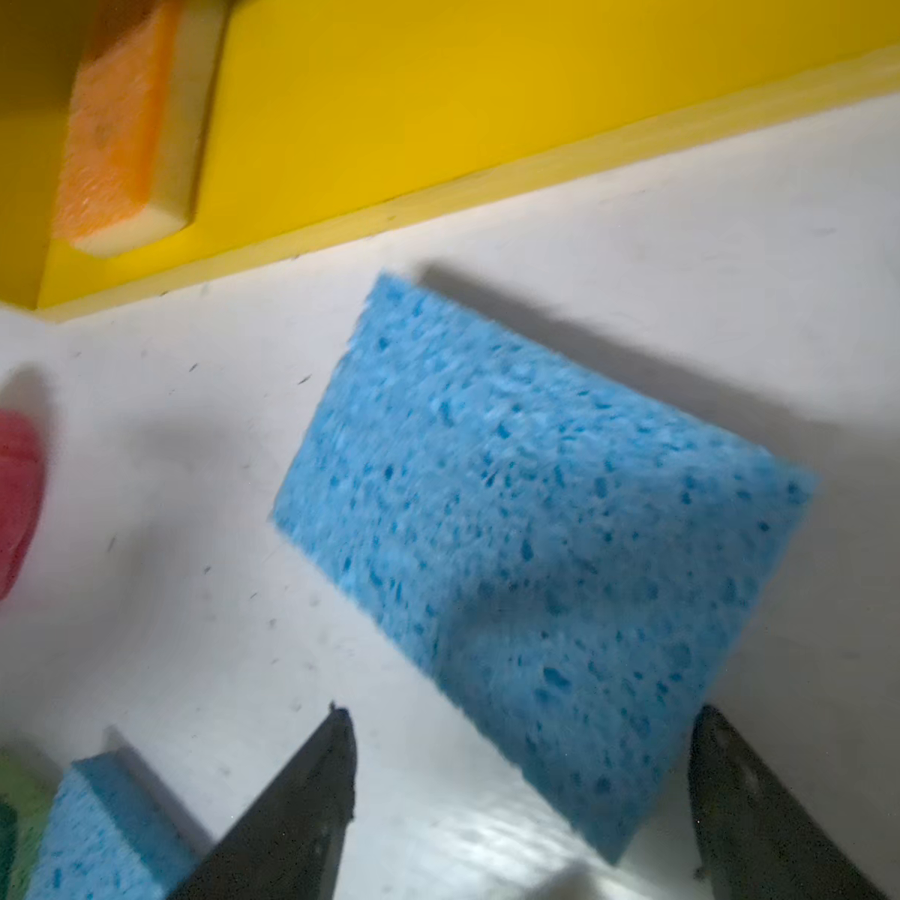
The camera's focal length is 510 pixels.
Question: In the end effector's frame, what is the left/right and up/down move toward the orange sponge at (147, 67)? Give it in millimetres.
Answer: Left: 140 millimetres; up: 121 millimetres

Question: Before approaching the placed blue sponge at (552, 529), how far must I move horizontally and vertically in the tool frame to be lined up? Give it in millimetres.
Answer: Right: 7 millimetres; up: 25 millimetres

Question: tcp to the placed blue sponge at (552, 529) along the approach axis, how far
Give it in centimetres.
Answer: 2.5 centimetres

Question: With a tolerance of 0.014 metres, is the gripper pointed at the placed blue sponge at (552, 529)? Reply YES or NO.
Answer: NO

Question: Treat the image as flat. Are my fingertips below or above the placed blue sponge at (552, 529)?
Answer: Below

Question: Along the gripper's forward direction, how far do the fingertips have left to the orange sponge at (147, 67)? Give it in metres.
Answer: 0.171 metres

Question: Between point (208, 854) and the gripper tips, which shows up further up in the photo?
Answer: The gripper tips

